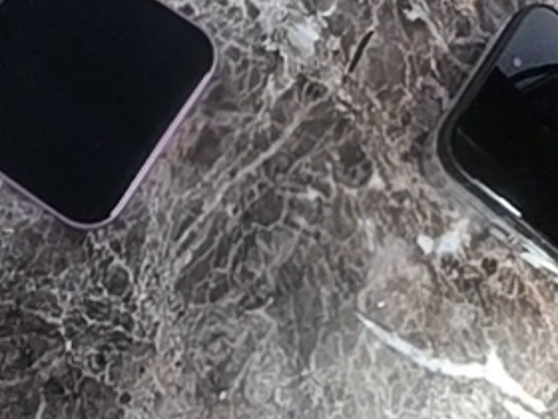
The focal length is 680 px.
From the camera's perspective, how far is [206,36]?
20.1cm

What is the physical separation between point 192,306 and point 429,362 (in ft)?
0.241

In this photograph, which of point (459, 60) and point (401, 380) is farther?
point (459, 60)

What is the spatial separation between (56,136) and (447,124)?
4.54 inches

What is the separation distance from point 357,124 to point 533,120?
0.056 metres

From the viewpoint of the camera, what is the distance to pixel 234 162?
204 millimetres

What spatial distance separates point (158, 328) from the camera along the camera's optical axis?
0.192 m

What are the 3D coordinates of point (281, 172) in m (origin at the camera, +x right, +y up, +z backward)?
(0.001, 0.011, -0.205)

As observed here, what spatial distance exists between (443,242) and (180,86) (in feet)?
0.307

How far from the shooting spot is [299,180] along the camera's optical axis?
0.206 metres

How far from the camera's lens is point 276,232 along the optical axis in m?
0.202

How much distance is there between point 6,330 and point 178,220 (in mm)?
60

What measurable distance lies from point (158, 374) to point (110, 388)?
0.014 meters

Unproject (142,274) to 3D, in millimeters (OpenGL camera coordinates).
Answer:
(-39, -19, -194)

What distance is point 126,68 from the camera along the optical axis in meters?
0.195

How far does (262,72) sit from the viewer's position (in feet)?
0.688

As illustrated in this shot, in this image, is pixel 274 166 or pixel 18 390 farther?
pixel 274 166

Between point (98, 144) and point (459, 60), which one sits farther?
point (459, 60)

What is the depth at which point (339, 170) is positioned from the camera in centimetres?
20.9

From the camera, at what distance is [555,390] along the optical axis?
0.683 ft

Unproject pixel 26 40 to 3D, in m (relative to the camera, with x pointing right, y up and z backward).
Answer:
(-0.076, 0.049, -0.191)
